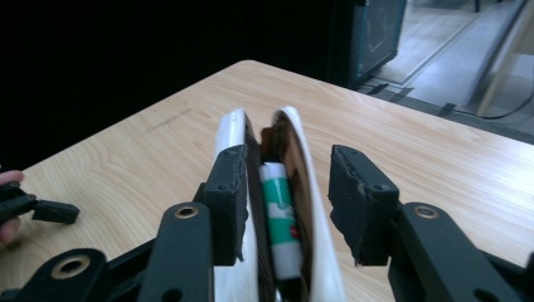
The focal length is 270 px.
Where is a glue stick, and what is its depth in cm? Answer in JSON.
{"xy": [286, 249], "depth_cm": 15.1}
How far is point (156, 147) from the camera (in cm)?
40.0
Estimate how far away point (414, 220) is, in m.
0.064
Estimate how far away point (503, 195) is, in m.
0.273
